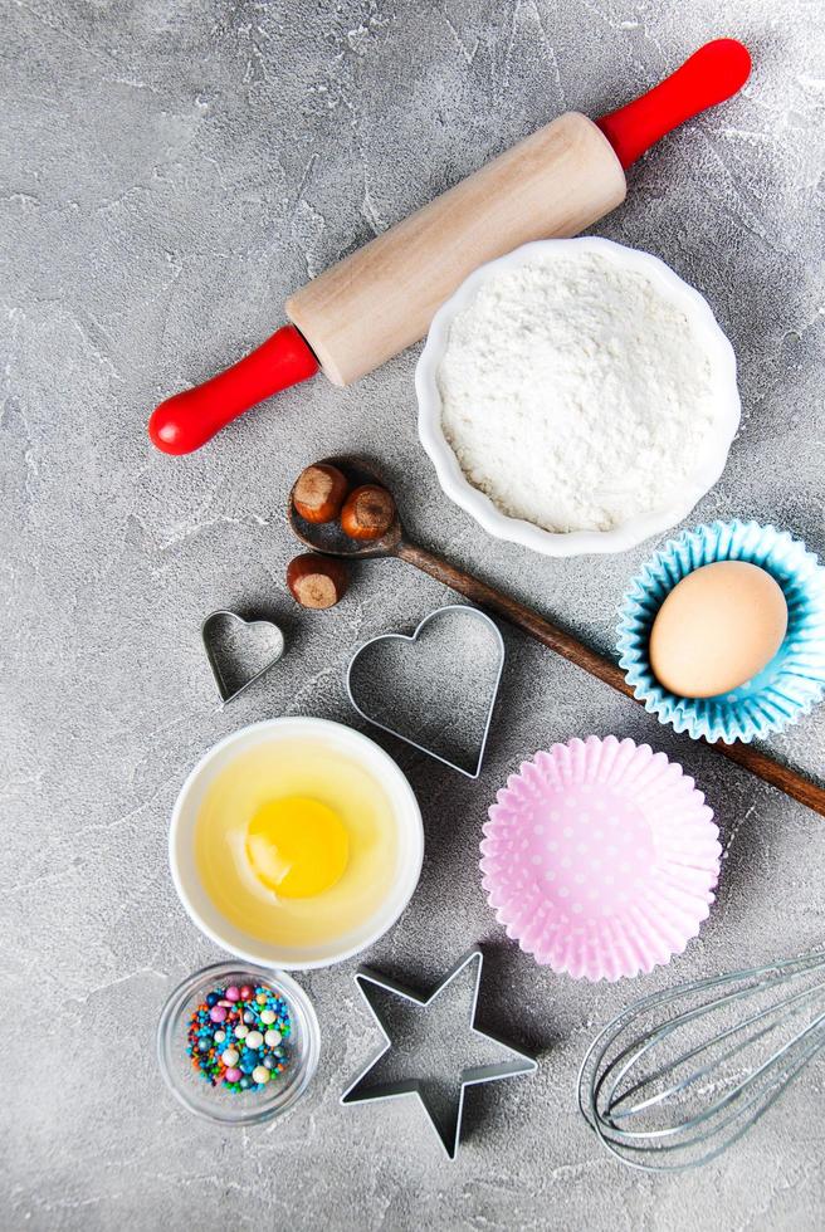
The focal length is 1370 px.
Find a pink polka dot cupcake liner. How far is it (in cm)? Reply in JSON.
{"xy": [601, 859], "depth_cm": 46.8}
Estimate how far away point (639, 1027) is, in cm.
48.9
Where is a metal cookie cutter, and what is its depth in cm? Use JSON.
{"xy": [424, 1085], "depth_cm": 48.4}
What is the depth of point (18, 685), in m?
0.48
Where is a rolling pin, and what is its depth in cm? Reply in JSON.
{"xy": [450, 245], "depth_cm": 43.8}
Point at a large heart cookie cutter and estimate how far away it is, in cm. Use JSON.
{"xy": [442, 697], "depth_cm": 47.8}
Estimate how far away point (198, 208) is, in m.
0.47
